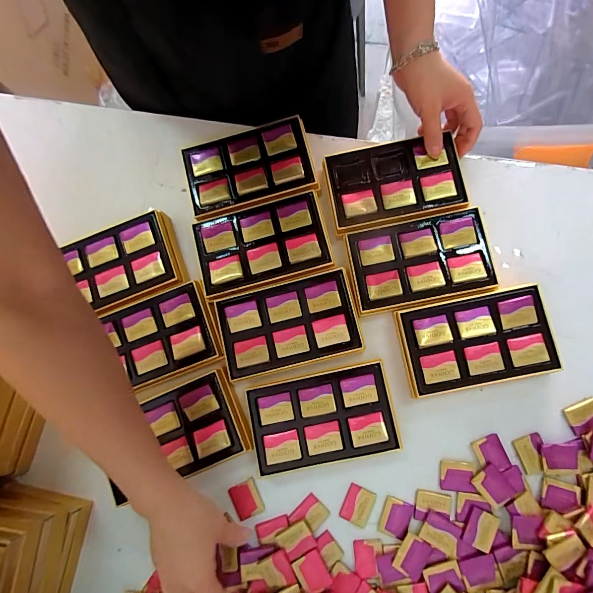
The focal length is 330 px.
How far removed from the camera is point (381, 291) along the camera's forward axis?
0.383 m

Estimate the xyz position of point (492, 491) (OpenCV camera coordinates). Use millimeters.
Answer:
(220, 219, 341)

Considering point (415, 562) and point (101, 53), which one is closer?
point (415, 562)

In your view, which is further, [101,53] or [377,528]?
[101,53]

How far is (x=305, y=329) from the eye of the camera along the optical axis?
0.391 meters

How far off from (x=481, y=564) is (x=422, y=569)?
64mm

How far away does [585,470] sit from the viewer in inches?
12.92

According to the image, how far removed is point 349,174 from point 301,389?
276 mm

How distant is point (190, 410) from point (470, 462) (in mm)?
330

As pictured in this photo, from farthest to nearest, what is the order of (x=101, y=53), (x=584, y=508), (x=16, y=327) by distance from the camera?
1. (x=101, y=53)
2. (x=584, y=508)
3. (x=16, y=327)

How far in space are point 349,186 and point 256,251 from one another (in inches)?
5.69

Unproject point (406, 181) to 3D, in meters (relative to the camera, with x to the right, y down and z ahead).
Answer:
(0.138, -0.141, 0.406)

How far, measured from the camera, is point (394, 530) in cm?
35.5

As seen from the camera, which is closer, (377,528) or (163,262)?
(377,528)

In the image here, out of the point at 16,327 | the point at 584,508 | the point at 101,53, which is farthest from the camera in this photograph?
the point at 101,53

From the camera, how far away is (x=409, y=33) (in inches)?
14.05

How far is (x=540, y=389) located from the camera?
36.4 centimetres

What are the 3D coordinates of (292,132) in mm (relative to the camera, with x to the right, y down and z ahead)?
(-3, -211, 443)

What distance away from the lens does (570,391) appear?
14.03 inches

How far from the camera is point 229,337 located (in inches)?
15.90

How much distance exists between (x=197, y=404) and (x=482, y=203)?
0.435 m

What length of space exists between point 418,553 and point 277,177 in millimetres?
472

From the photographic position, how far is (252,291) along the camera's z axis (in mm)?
408
